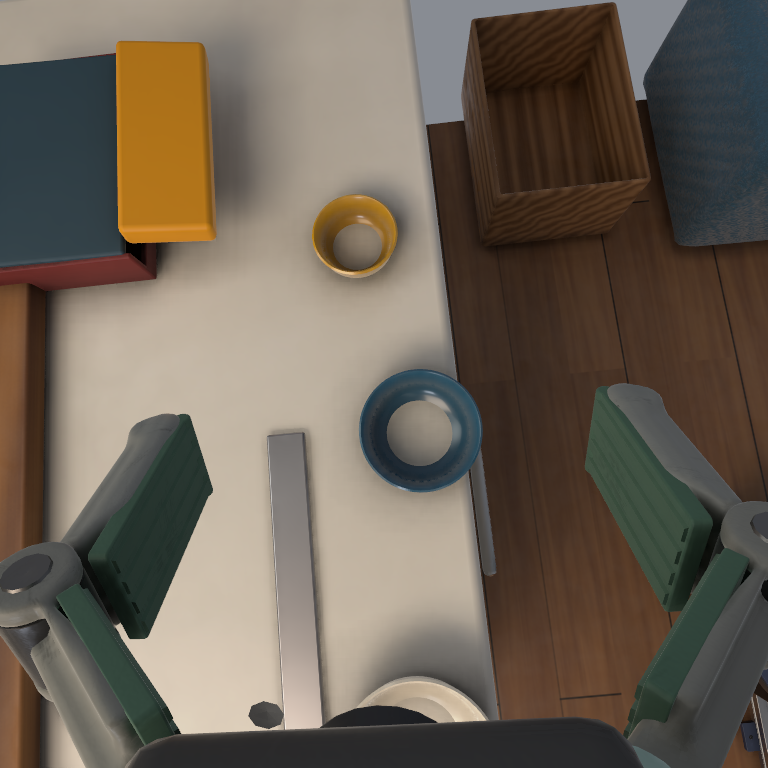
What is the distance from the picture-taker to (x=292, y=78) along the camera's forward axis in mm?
483

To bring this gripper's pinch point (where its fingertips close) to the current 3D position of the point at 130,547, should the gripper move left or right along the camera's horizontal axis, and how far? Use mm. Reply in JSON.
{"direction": "left", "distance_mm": 49}

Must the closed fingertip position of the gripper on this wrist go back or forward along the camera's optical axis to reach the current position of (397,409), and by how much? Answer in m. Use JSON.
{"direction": "forward", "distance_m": 0.292}

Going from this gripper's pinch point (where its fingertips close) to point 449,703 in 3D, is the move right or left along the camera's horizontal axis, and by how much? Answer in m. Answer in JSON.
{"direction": "right", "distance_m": 0.045}

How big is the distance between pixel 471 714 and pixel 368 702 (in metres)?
0.074

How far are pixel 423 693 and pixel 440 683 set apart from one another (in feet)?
0.132

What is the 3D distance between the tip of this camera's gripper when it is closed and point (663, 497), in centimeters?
6.2

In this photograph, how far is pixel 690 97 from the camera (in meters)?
1.234

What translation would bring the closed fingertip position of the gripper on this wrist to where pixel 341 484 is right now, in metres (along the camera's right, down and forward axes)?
(-0.035, 0.064, 0.284)

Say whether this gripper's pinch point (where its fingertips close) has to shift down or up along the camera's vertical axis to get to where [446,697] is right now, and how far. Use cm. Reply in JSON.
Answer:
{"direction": "down", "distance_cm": 21.1}

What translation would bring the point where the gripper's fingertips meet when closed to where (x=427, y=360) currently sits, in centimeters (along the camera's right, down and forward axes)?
(3.2, -3.2, 29.8)

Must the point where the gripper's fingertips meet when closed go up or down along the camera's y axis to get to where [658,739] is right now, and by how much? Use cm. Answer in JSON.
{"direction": "down", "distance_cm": 3.1}

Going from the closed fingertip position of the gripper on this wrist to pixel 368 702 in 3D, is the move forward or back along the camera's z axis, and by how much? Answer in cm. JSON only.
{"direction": "forward", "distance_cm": 23.1}

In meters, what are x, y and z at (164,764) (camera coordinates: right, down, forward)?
(-0.013, 0.022, 0.032)

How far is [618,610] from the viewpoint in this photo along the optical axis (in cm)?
128.0

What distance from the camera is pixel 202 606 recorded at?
0.409m

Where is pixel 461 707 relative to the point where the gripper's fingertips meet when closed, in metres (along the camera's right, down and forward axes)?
(0.053, 0.216, 0.249)

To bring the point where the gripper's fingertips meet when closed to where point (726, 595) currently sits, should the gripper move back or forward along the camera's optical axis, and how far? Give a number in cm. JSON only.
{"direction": "back", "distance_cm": 5.8}

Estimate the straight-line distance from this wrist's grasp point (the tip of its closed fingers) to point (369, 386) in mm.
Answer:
297

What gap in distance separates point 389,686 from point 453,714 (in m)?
0.064
